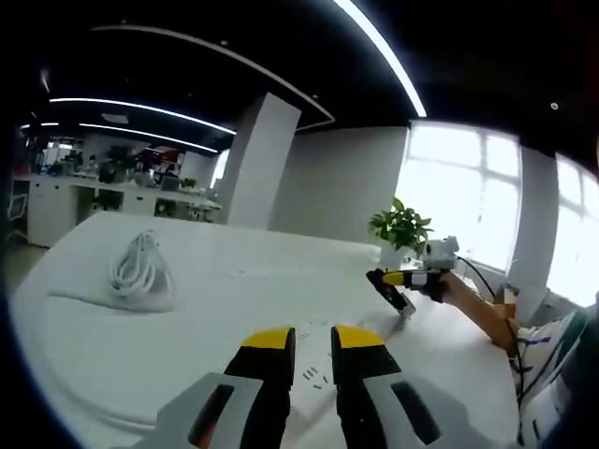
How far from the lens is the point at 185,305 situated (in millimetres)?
205

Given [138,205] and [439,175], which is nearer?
[138,205]

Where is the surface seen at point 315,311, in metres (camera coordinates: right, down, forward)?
(0.013, 0.126, 0.304)

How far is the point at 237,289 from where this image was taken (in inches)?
11.86

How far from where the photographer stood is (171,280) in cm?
22.9

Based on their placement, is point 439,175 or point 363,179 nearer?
point 439,175

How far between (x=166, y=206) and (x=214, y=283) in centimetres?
331.9

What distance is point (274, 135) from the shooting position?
2.525 m

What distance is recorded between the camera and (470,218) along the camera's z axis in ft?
5.353

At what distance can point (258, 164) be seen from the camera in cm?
249.0

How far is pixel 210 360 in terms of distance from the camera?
0.468ft

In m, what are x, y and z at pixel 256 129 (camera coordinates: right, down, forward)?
(-0.681, -1.392, 2.321)

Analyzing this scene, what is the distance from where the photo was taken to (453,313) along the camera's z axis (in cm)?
42.0

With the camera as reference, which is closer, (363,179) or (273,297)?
(273,297)

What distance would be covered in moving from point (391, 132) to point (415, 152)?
48.5 centimetres

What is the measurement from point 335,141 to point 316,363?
3.284 meters

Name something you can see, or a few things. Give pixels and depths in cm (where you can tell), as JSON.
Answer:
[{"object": "coiled white cord", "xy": [140, 271]}, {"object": "power strip", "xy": [314, 388], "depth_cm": 14.9}]

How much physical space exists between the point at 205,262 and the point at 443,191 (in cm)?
241.2
